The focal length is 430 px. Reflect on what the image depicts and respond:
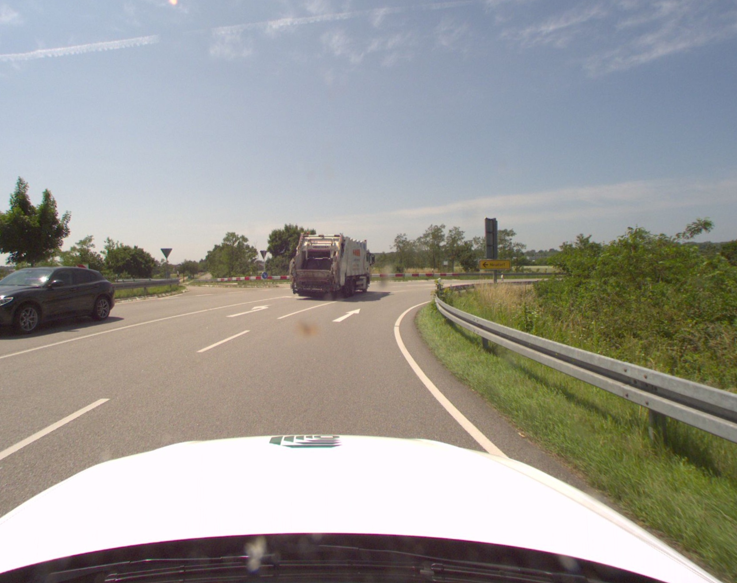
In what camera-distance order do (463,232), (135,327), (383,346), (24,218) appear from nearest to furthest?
(383,346) < (135,327) < (24,218) < (463,232)

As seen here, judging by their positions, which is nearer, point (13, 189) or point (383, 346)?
point (383, 346)

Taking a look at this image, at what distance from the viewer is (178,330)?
34.7ft

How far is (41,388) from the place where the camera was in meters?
5.04

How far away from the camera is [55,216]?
960 inches

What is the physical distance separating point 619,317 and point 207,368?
25.2 feet

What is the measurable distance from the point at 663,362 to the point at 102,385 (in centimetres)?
825

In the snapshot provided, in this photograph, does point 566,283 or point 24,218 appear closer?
point 566,283

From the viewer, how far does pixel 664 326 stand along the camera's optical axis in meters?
8.50

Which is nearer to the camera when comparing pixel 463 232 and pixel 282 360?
pixel 282 360

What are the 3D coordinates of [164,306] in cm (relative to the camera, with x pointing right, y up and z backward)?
(-840, -65, -1649)

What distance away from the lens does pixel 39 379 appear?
5468mm

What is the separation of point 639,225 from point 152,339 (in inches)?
652

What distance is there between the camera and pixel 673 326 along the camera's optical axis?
8.59 metres

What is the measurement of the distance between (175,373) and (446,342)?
4956mm

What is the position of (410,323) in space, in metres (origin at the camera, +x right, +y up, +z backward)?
(1.14, -0.94, -13.32)

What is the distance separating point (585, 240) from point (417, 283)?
4234cm

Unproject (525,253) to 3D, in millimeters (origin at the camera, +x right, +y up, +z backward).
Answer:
(22117, 5560, -67390)

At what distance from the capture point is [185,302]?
18.9m

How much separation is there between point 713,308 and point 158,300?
19.5 metres

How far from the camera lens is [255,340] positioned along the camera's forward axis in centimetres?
937

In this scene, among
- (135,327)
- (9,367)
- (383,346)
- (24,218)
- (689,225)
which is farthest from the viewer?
(24,218)

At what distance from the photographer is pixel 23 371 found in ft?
19.7
